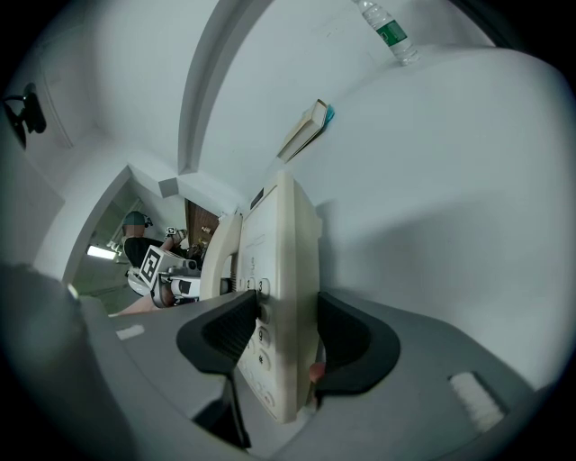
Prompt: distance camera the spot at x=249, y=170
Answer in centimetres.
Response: From where the picture was taken, the spot at x=249, y=170 is about 113.6 cm away.

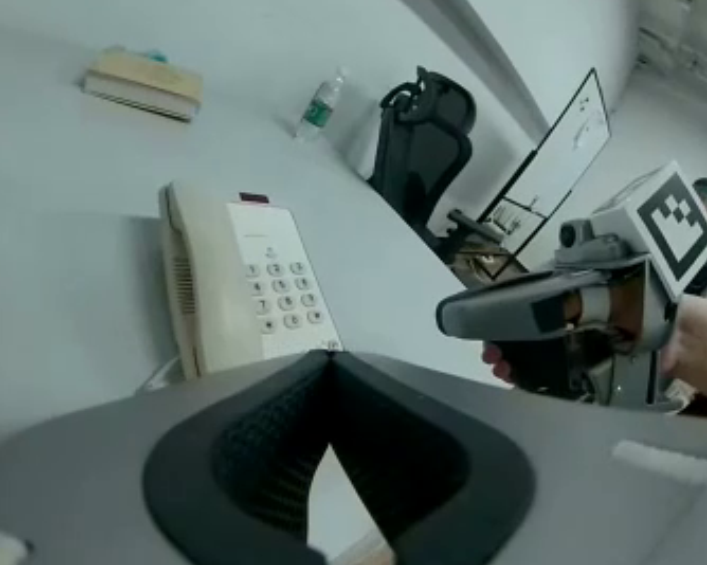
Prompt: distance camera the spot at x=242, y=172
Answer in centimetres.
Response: From where the picture was taken, the spot at x=242, y=172 is about 53.8 cm away.

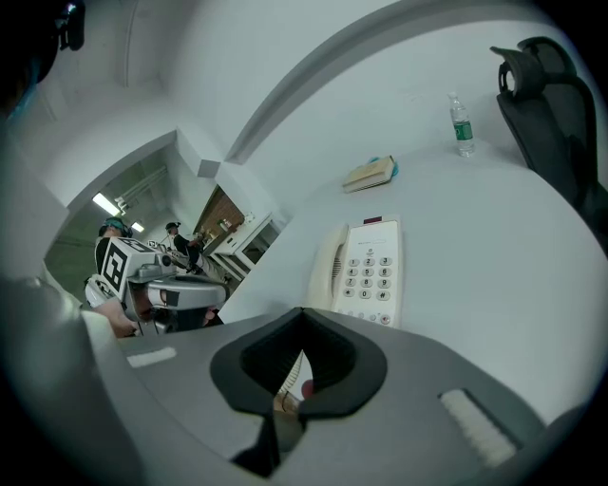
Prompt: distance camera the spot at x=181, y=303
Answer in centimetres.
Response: From where the picture was taken, the spot at x=181, y=303 is about 11.4 cm away.

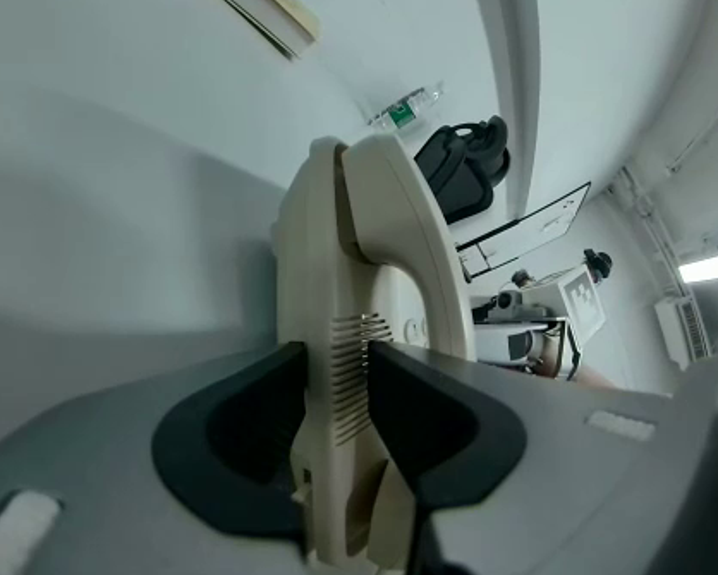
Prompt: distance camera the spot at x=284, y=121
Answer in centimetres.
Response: From where the picture was taken, the spot at x=284, y=121 is about 25.6 cm away.

